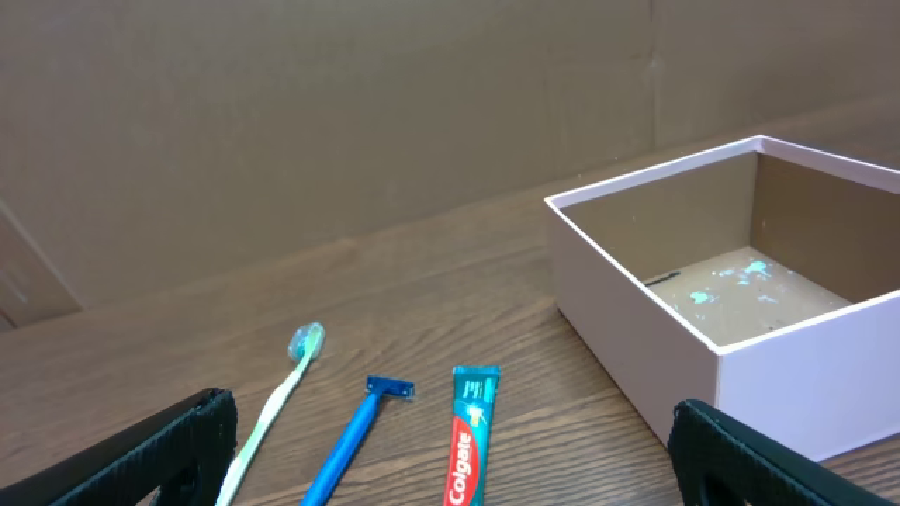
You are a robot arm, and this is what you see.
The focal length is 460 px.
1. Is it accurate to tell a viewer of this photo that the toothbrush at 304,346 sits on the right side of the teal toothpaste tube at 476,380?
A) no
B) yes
A
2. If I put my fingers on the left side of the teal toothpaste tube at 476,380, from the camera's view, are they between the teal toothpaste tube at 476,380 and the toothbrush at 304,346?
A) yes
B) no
A
